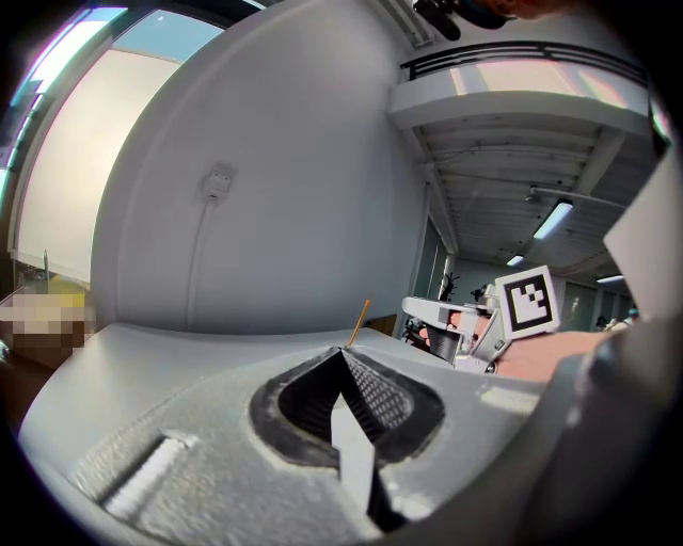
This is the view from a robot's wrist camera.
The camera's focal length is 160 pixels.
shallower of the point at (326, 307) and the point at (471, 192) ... The point at (326, 307)
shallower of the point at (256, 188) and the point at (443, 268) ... The point at (256, 188)
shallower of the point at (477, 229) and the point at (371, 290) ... The point at (371, 290)
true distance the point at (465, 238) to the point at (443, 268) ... 0.98 meters
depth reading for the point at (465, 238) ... 3.35 meters
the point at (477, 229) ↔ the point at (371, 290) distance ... 3.25 meters
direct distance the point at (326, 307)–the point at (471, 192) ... 2.61 meters
